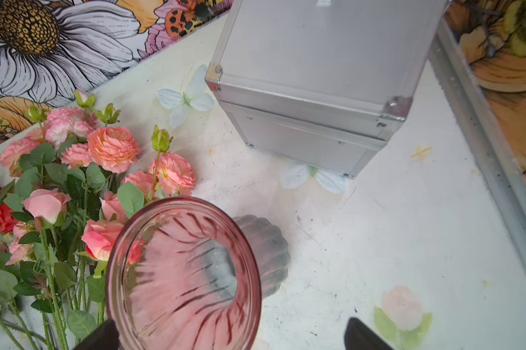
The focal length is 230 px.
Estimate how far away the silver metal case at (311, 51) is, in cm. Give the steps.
Physical span ≈ 15.7 cm
Edges: (226, 20), (415, 89)
Apparent span = sqrt((415 - 226)^2 + (89 - 20)^2) = 201 px
Distance = focal length * physical span / apparent span = 230 * 15.7 / 201 = 18.0 cm
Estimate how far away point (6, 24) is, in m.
0.35
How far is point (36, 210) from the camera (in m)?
0.35
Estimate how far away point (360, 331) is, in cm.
8.3
